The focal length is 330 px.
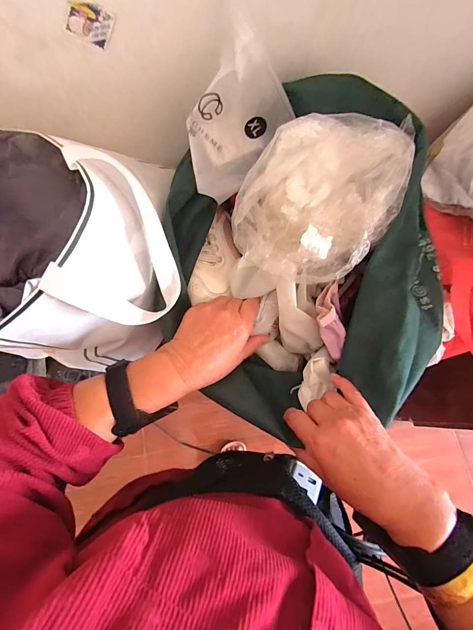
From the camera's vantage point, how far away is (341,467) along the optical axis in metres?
0.282

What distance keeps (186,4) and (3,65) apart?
0.228 metres

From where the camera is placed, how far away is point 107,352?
0.418 m

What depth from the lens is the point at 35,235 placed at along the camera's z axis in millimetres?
305

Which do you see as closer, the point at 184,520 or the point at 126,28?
the point at 184,520

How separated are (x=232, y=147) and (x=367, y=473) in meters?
0.404

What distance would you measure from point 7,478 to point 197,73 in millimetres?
489

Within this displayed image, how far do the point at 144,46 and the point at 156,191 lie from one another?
0.564 feet

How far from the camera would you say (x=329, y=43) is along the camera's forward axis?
43.5cm

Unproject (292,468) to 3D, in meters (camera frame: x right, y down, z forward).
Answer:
(0.067, 0.183, 0.394)

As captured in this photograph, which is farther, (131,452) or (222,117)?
(131,452)

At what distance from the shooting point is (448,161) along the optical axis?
1.608 ft

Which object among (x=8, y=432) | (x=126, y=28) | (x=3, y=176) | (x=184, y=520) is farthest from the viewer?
(x=126, y=28)

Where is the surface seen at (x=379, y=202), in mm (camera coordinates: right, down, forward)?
(129, -102, 297)

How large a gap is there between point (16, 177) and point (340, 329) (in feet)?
1.169

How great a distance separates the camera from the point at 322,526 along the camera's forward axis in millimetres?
356

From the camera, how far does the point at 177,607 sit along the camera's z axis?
0.192m

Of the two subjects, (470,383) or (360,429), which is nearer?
(360,429)

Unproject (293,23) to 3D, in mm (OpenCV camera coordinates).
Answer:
(69, -357, 403)

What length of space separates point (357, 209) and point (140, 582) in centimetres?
33.4

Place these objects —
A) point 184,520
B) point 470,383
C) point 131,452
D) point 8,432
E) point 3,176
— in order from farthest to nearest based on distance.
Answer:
1. point 131,452
2. point 470,383
3. point 3,176
4. point 8,432
5. point 184,520

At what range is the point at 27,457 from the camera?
0.906 ft

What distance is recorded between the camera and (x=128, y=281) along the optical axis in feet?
1.130
